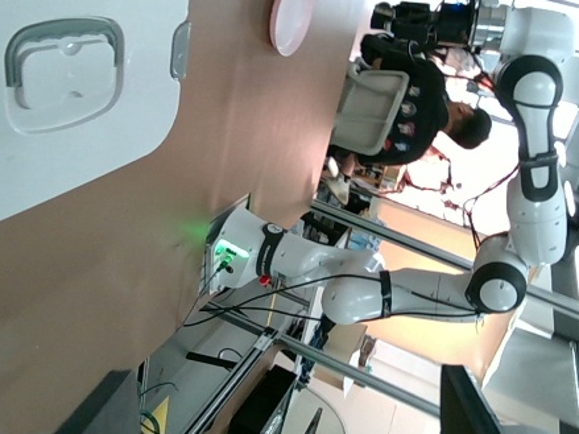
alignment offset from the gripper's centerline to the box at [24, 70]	8.8 in to the left and 5.1 in up
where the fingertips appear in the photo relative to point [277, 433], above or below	above
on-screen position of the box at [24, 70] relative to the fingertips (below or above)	above
